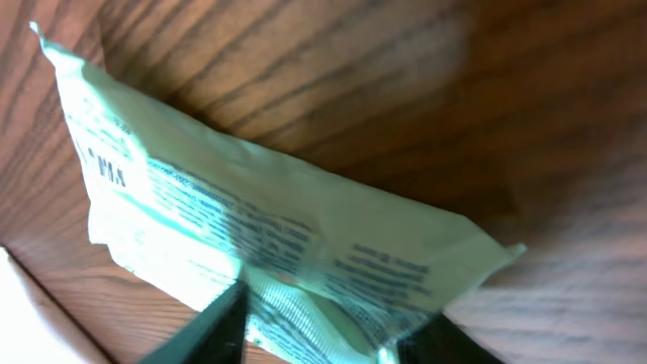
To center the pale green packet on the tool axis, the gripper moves 30 mm left and 23 mm up.
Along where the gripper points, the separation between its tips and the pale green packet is 11 mm.
